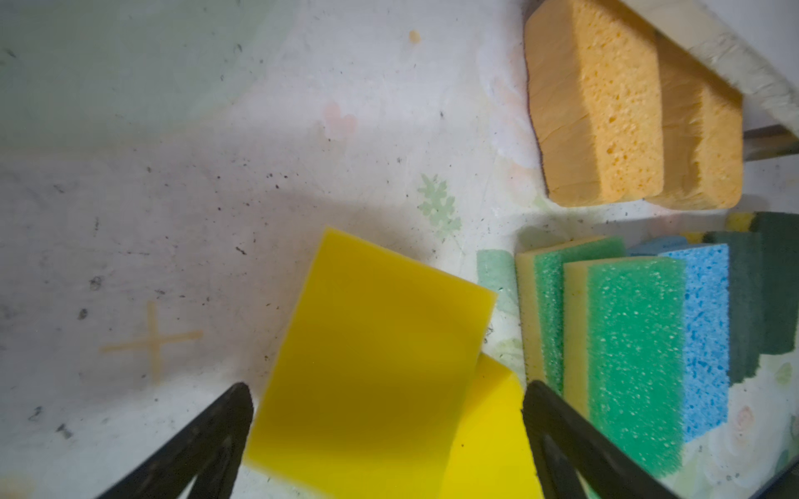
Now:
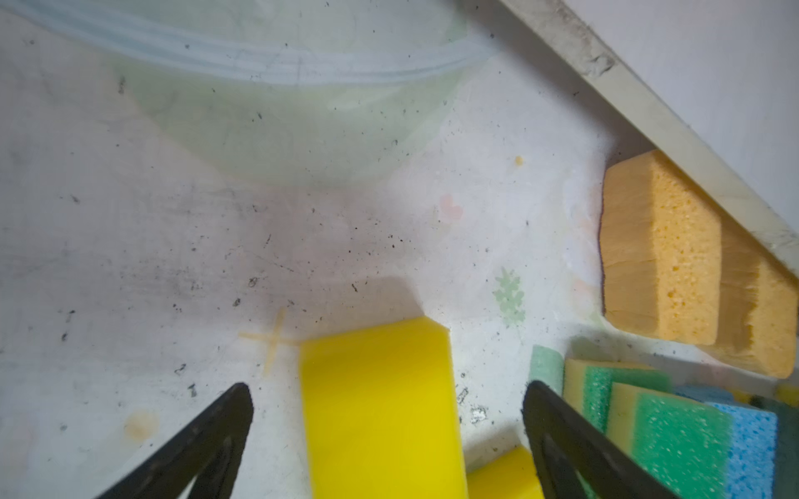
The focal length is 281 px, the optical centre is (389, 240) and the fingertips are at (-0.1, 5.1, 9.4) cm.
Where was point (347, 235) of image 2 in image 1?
[209, 189]
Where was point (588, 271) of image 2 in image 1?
[523, 153]
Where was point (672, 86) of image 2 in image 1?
out of view
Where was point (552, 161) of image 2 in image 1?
[457, 28]
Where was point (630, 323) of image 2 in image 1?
[574, 196]
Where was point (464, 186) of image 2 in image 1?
[351, 87]
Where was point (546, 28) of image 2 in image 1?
out of view
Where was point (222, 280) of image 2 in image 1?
[48, 294]
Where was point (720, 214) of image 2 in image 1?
[655, 40]
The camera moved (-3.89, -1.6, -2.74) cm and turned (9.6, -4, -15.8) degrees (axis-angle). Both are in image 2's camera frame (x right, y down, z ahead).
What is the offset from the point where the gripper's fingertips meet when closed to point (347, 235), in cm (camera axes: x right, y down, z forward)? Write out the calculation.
In image 1: (209, 189)
Lens distortion: small
Without the rotation = (209, 189) rotated by (-9.6, 4, 15.8) degrees = (253, 196)
Parallax in x = 253 - 347 = -94 px
Pixels from centre = 253 - 389 = -136 px
Depth = (focal length * move right - pixels from centre * move ahead) / parallax = (281 * (-3.89) - (-136) * (-2.74)) / (-94) = (-1093.09 - 372.64) / (-94) = -1465.73 / (-94) = 15.6 cm
Right of the camera = (x - centre x) * depth / focal length = (347 - 389) * 15.6 / 281 = -2.3 cm
Down from the camera = (y - centre y) * depth / focal length = (235 - 240) * 15.6 / 281 = -0.3 cm
From the fingertips = (right, down, depth) - fingertips = (-2.3, -0.3, 15.6) - (-0.1, 5.1, 9.4) = (-2.2, -5.4, 6.2) cm
Between the fingers? no
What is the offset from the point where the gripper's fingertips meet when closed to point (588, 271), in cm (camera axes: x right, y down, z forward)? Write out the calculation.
In image 1: (523, 153)
Lens distortion: small
Without the rotation = (523, 153) rotated by (-9.6, 4, 15.8) degrees = (557, 242)
Parallax in x = 557 - 588 = -31 px
Pixels from centre = 557 - 389 = 168 px
Depth = (focal length * move right - pixels from centre * move ahead) / parallax = (281 * (-3.89) - 168 * (-2.74)) / (-31) = (-1093.09 - (-460.32)) / (-31) = -632.77 / (-31) = 20.4 cm
Right of the camera = (x - centre x) * depth / focal length = (588 - 389) * 20.4 / 281 = 14.4 cm
Down from the camera = (y - centre y) * depth / focal length = (271 - 240) * 20.4 / 281 = 2.3 cm
From the fingertips = (right, down, depth) - fingertips = (14.4, 2.3, 20.4) - (-0.1, 5.1, 9.4) = (14.5, -2.8, 11.0) cm
Between the fingers? no
